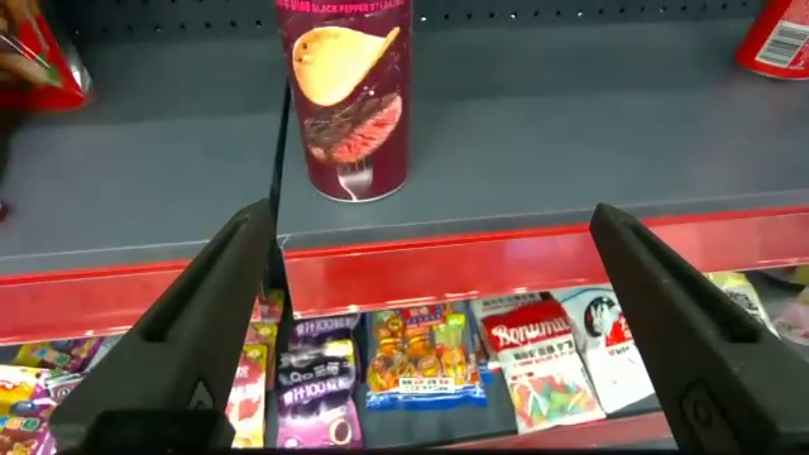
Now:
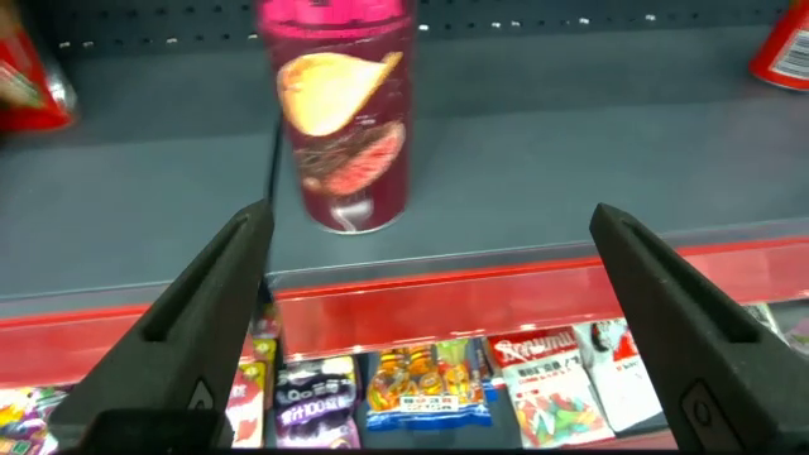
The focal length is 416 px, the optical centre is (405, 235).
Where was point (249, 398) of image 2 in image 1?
[252, 379]
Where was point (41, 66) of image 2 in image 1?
[58, 49]
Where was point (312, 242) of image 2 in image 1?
[318, 209]
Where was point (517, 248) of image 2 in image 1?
[509, 215]
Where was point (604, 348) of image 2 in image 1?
[597, 333]
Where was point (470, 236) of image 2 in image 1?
[465, 205]
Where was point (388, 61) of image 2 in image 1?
[389, 35]
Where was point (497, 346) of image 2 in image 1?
[493, 331]
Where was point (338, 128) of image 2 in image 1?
[343, 98]
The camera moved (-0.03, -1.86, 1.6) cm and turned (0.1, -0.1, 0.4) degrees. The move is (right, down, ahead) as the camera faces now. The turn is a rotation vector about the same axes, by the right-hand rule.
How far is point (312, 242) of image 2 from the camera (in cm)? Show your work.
Match in image 1: (318, 209)
Lens distortion: small
With the camera's turn undone = (318, 209) rotated by (-0.1, 0.1, -0.4) degrees = (319, 210)
Parallax in y = 210 - 242 = -32 px
Pixels from centre = 210 - 235 = -25 px
Depth = (focal length * move down - pixels from centre * move ahead) / parallax = (416 * (-1.86) - (-25) * 1.6) / (-32) = (-773.76 - (-40)) / (-32) = -733.76 / (-32) = 22.9 cm
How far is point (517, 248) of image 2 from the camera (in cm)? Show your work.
Match in image 1: (509, 215)
Lens distortion: small
With the camera's turn undone = (509, 215) rotated by (-0.1, 0.1, -0.4) degrees = (510, 215)
Parallax in y = 215 - 248 = -33 px
Pixels from centre = 215 - 235 = -20 px
Depth = (focal length * move down - pixels from centre * move ahead) / parallax = (416 * (-1.86) - (-20) * 1.6) / (-33) = (-773.76 - (-32)) / (-33) = -741.76 / (-33) = 22.5 cm
